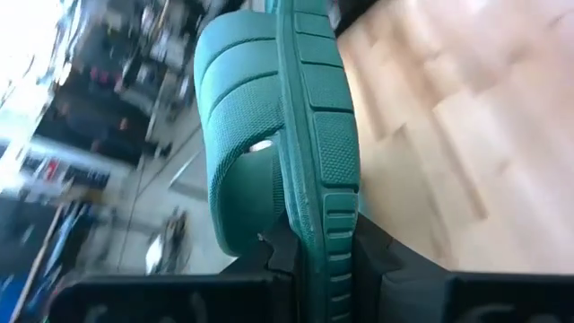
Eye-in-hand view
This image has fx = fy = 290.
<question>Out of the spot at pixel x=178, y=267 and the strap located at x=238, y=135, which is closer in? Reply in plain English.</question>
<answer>Closer: the strap located at x=238, y=135</answer>
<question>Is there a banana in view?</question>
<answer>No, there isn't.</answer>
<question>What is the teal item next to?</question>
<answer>It is between the black gripper's fingers, with the light wooden surface to its right.</answer>
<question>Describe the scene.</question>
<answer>A ridged, curved teal item fills the middle of the view, just above the black gripper at the bottom edge. A light wooden surface is on the right, and a blurry, cluttered room with a pale floor is on the left.</answer>
